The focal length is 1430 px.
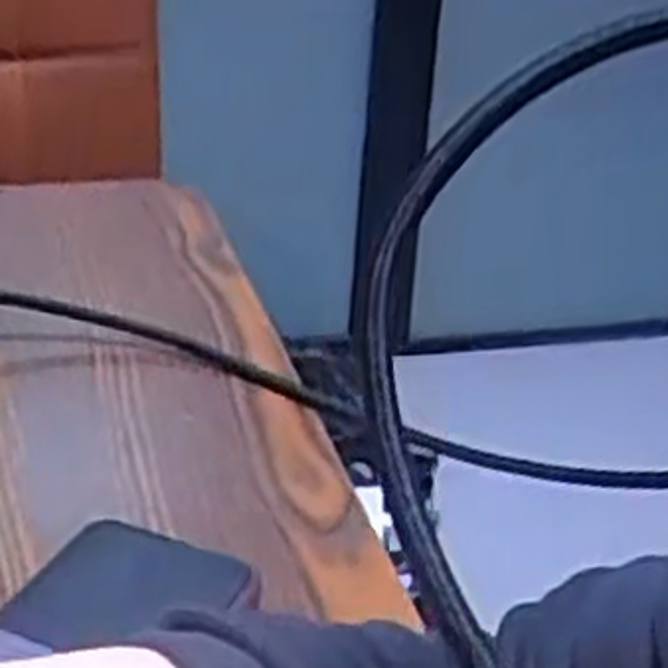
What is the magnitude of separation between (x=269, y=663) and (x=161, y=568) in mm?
107

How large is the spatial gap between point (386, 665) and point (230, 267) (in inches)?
13.90

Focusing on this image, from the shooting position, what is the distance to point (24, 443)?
50.5cm

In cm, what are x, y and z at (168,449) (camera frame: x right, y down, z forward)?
(-5.8, 4.1, 50.3)

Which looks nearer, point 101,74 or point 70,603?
point 70,603

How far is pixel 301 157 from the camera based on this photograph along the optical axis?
5.504ft

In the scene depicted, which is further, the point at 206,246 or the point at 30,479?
the point at 206,246

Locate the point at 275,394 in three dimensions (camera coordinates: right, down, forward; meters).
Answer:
(-0.022, 0.022, 0.532)

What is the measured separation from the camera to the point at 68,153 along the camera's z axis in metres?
1.43

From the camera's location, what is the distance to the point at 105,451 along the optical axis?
50.1 centimetres

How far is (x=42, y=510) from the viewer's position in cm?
47.5

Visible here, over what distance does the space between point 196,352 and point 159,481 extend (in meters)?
0.08

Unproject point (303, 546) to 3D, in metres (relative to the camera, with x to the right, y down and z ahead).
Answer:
(-0.010, 0.069, 0.463)

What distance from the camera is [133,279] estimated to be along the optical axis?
1.926ft

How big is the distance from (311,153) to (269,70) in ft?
0.56

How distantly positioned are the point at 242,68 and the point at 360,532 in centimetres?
111.4

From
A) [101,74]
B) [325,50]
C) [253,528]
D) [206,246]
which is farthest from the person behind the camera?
[325,50]

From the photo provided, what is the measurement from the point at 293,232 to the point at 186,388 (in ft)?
4.19

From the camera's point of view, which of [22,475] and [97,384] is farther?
[97,384]

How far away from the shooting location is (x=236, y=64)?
151.2 centimetres

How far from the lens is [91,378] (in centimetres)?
55.3

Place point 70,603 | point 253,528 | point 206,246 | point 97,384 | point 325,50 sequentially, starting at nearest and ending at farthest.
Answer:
point 70,603 < point 253,528 < point 97,384 < point 206,246 < point 325,50

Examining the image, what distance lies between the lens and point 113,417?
0.52m
